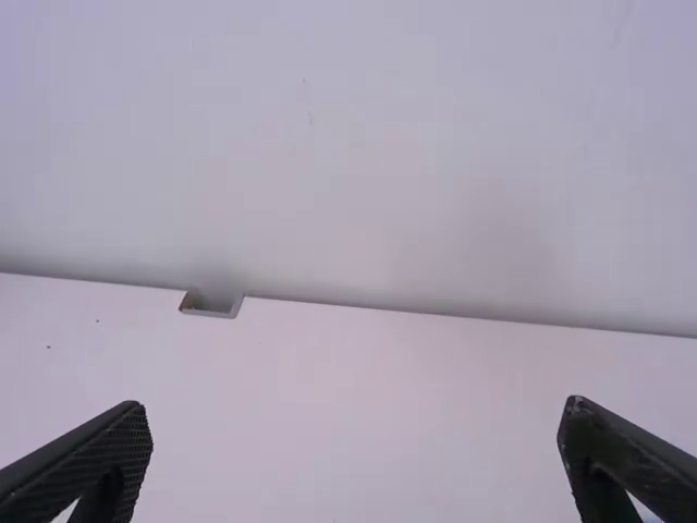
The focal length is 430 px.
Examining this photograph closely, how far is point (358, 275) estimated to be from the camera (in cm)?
45.4

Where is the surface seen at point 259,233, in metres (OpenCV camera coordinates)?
(-0.091, -0.033, 0.434)

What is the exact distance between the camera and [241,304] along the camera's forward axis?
46.6cm

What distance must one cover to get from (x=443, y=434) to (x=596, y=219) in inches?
8.99

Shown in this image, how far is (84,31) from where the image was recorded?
31.4 cm

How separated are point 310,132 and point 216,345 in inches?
9.01

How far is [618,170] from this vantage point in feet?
1.10

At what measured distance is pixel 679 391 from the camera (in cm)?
39.2

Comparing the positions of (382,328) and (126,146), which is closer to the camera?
(126,146)

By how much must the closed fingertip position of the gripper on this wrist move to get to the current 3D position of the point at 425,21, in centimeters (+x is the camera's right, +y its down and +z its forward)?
(4.9, -19.7, 18.6)

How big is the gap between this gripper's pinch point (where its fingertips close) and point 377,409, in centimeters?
30.0

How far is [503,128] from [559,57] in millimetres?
58

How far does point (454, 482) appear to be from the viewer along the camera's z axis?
33.5cm

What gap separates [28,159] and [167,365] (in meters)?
0.24

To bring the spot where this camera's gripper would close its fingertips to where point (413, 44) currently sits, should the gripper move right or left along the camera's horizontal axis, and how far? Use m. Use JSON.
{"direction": "right", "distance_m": 0.043}

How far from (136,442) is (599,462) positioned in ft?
0.30

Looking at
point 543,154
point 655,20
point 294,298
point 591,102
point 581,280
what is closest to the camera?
point 655,20

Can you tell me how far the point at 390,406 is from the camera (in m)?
0.38

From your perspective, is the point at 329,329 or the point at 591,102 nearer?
the point at 591,102

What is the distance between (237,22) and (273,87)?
4.9 centimetres

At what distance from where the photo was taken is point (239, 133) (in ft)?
1.17

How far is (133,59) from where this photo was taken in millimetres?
325

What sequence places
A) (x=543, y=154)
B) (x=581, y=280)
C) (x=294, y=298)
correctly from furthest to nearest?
(x=294, y=298) > (x=581, y=280) > (x=543, y=154)

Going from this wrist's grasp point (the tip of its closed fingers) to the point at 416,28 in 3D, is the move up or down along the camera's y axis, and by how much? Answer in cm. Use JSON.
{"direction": "up", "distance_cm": 19.4}

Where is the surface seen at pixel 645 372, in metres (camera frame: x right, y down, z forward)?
(0.284, 0.102, 0.407)

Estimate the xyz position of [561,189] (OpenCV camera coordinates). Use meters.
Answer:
(0.176, -0.065, 0.354)

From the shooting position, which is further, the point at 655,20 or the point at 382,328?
the point at 382,328
